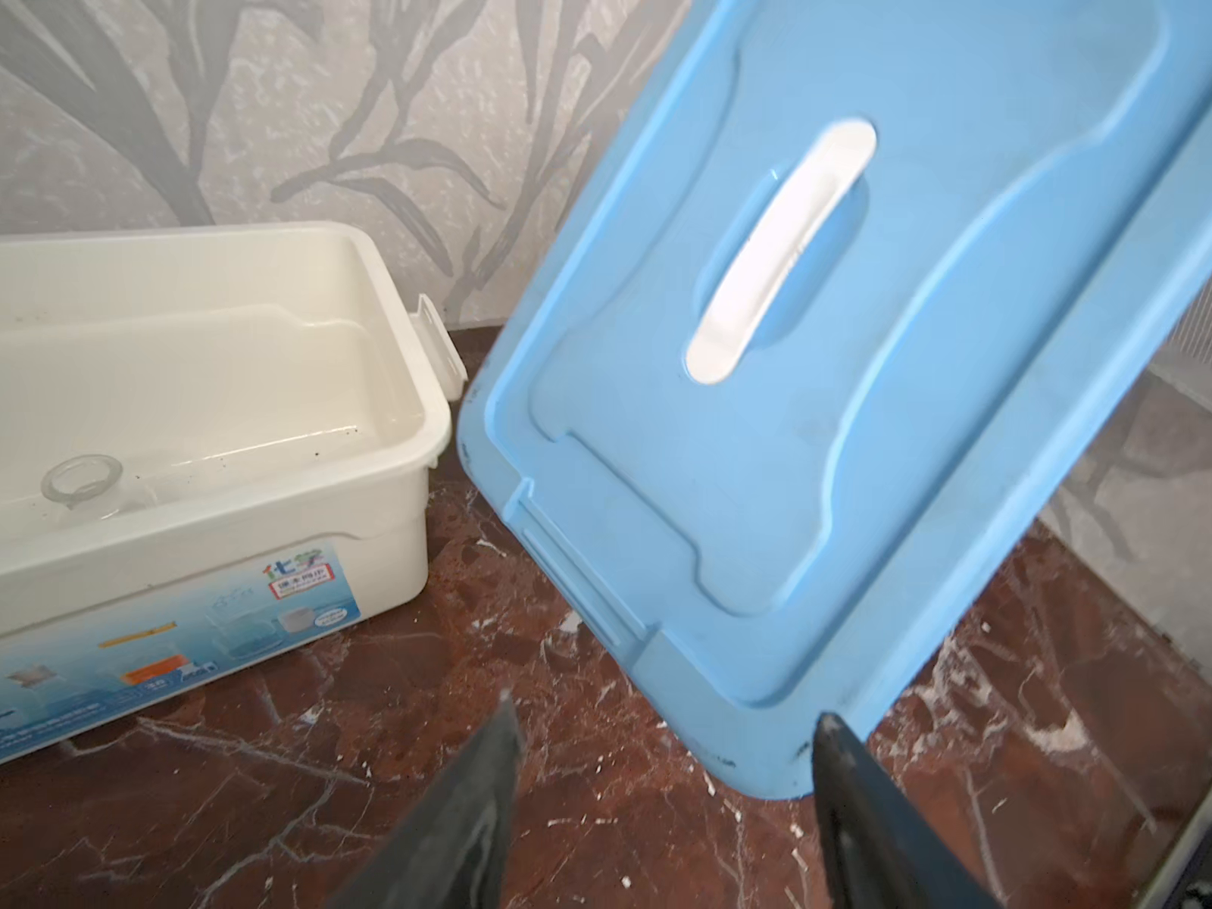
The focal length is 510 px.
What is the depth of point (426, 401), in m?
0.28
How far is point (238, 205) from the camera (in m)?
0.46
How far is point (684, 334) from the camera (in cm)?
20.0
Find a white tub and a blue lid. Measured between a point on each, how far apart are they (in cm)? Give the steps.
White tub: pixel (223, 357), depth ~ 36.5 cm
Blue lid: pixel (910, 213), depth ~ 17.1 cm
Gap across the image ~ 39.8 cm
Depth gap = 36.5 - 17.1 = 19.4 cm
Distance = sqrt(gap across the image**2 + depth gap**2) = sqrt(39.8**2 + 19.4**2) = 44.3 cm
